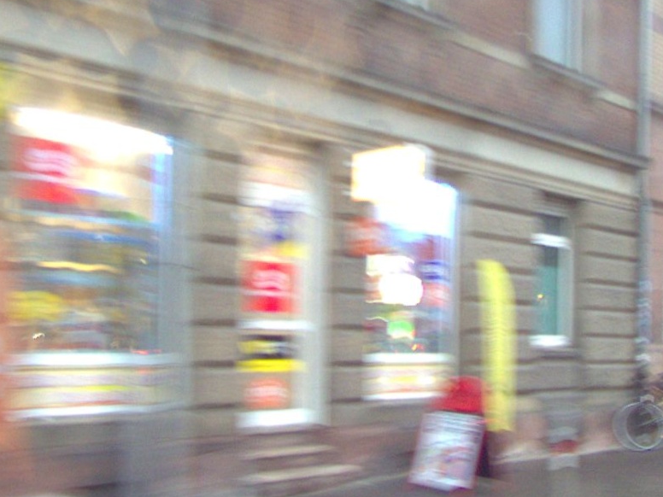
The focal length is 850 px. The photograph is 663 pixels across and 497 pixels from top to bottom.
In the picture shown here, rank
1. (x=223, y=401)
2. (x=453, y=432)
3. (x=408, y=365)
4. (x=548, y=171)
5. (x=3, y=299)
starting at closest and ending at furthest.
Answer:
(x=3, y=299) < (x=223, y=401) < (x=453, y=432) < (x=408, y=365) < (x=548, y=171)

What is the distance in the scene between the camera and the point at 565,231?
39.0 feet

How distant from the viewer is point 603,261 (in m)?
11.9

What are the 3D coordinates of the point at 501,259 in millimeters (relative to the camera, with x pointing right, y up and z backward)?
(2024, -140, -10343)

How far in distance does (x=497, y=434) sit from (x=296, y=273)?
2.51 m

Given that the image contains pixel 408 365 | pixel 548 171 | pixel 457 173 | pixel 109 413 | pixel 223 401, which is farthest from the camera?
pixel 548 171

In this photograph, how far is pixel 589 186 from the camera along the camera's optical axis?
11793mm

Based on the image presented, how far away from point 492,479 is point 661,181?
6472 millimetres

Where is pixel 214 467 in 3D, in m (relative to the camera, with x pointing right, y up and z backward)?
(-1.03, -1.85, -7.28)

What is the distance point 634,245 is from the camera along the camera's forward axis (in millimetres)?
12548

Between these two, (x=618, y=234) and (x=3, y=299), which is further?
(x=618, y=234)

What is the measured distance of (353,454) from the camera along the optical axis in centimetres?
842

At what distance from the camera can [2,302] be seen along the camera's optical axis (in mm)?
6139

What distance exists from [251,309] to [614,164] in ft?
21.4

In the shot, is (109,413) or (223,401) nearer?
(109,413)

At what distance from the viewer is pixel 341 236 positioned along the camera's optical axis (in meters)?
8.59

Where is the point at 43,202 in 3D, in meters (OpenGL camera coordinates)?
(-2.33, 0.35, -6.80)

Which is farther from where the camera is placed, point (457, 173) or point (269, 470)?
point (457, 173)

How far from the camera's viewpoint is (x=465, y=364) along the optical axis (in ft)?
32.5

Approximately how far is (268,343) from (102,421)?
2090 mm

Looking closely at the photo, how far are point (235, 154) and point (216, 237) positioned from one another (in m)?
0.76

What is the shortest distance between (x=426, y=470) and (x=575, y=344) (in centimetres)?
418

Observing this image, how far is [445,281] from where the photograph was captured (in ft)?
33.3
